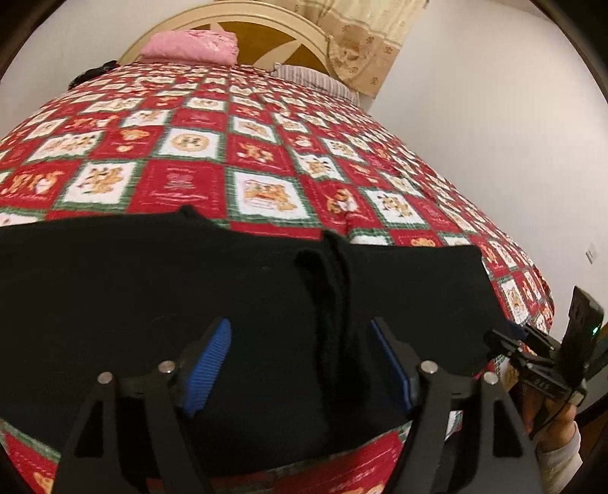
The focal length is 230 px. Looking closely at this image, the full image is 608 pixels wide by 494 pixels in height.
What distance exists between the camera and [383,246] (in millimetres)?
204

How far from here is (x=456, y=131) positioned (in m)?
1.251

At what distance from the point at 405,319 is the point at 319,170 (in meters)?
0.244

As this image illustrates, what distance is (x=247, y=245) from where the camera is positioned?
15.3 centimetres

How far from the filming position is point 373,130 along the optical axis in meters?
0.826

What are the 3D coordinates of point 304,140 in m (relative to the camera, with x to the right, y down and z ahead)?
(0.014, -0.220, 0.392)

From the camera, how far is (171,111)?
30.0cm

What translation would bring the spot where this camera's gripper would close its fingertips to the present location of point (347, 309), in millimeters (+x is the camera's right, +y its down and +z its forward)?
(30, -5, 3)

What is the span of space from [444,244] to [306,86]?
4.454 ft

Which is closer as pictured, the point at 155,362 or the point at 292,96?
the point at 155,362

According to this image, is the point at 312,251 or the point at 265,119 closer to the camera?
the point at 312,251

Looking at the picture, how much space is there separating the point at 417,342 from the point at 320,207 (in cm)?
17.3

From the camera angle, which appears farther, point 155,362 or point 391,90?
point 391,90

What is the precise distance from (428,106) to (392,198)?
1.939 metres

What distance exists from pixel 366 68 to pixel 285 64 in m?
0.648

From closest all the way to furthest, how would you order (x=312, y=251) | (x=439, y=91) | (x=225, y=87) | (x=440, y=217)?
(x=312, y=251) → (x=440, y=217) → (x=225, y=87) → (x=439, y=91)

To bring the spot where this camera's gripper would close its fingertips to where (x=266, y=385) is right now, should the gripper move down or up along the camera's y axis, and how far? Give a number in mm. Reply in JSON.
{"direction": "down", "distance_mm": 31}

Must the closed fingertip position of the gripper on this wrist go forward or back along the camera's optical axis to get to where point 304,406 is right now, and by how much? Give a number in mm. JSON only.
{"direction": "back", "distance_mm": 26}

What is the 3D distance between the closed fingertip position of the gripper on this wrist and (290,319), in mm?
6

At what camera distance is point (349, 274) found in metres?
0.143

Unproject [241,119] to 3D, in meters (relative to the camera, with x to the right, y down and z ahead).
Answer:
(-0.099, -0.251, 0.357)

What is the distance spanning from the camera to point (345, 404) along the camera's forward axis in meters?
0.109

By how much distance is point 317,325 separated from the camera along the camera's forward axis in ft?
0.450

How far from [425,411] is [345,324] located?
0.082m

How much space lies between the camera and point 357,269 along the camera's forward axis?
154 mm

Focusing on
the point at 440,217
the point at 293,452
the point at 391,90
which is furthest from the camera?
the point at 391,90

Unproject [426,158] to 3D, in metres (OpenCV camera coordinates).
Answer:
(1.061, -0.819, 1.556)
